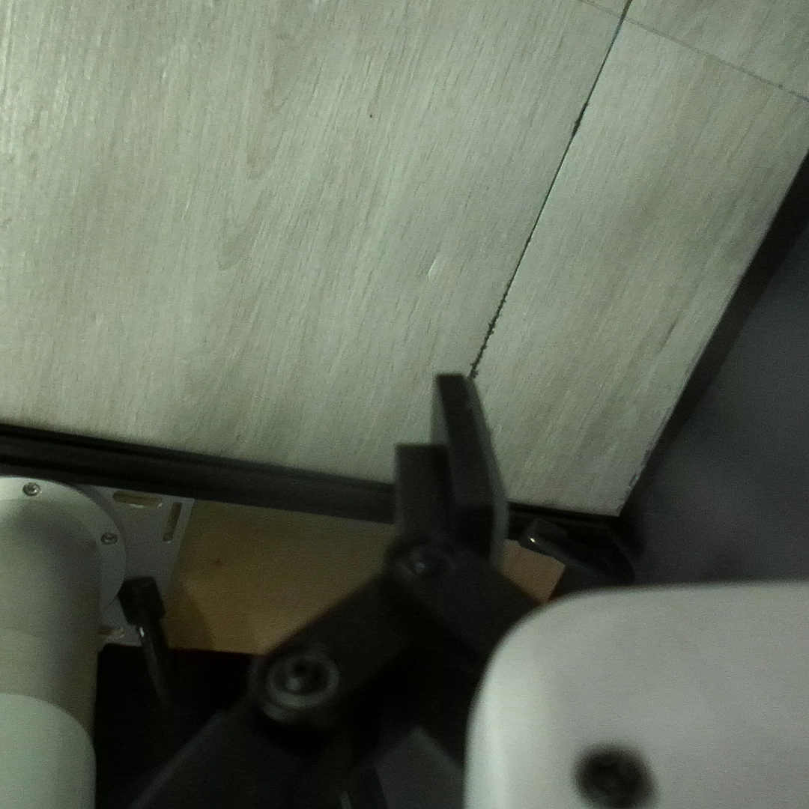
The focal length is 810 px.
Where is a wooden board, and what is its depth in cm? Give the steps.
Position in the image: (695, 135)
Opposite edges: (531, 502), (725, 64)
Size in pixels = √((725 - 531)² + (502 - 64)²) = 479 px
Real size ≈ 29.5 cm
Depth = focal length × real size / size in pixels = 810 × 29.5 / 479 = 49.9 cm
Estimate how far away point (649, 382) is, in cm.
54.1
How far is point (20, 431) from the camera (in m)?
0.447
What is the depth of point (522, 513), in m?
0.557
